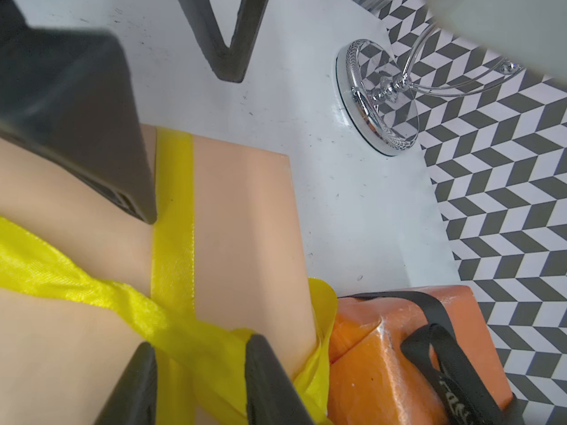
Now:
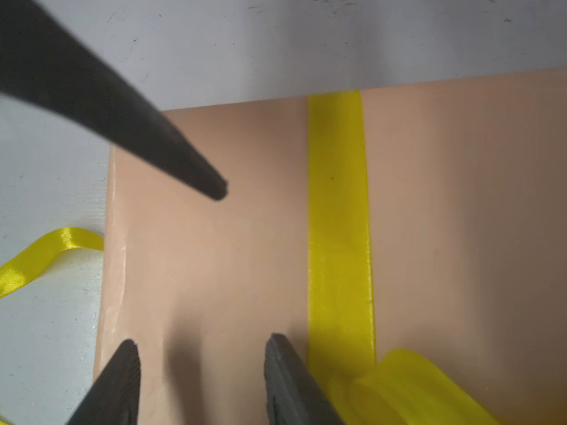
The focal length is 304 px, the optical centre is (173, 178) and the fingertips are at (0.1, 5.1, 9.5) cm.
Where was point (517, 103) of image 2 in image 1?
[268, 174]
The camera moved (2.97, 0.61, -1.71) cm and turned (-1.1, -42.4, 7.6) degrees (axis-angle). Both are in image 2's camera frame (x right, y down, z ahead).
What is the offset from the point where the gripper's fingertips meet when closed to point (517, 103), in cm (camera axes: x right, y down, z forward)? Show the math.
In image 1: (268, 174)
Lens distortion: small
Corrected for the turn = (268, 174) rotated by (1.1, 42.4, -7.6) degrees = (689, 113)
Shift in x = 689 - 517 = 172 px
Pixels from centre = 689 - 173 = 516 px
Depth = (focal length · move right - pixels from centre · move ahead) / shift = (304 · 2.97 - 516 · (-1.71)) / 172 = (902.88 - (-882.36)) / 172 = 1785.24 / 172 = 10.4 cm
Right of the camera = (x - centre x) · depth / focal length = (517 - 173) · 10.4 / 304 = 11.8 cm
Down from the camera = (y - centre y) · depth / focal length = (103 - 178) · 10.4 / 304 = -2.6 cm
Offset = (right, down, depth) - fingertips = (11.8, -2.6, 10.4) - (0.1, 5.1, 9.5) = (11.7, -7.7, 0.9) cm
Between the fingers? no
